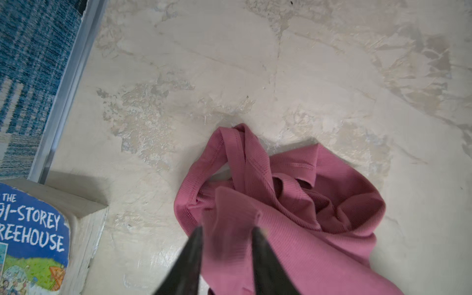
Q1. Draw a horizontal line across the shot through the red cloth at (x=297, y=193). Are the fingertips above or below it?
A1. below

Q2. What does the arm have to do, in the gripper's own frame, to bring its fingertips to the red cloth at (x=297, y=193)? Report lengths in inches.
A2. right 2.8 inches / down 1.0 inches / forward 2.4 inches

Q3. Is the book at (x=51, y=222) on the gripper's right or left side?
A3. left

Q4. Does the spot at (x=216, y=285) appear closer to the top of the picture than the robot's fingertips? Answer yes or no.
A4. no

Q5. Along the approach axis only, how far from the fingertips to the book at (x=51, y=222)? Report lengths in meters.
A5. 0.066 meters

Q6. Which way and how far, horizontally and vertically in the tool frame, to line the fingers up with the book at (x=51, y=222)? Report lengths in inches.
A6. left 7.5 inches / down 2.7 inches

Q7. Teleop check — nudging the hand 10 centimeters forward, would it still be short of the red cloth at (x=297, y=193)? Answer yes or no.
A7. no

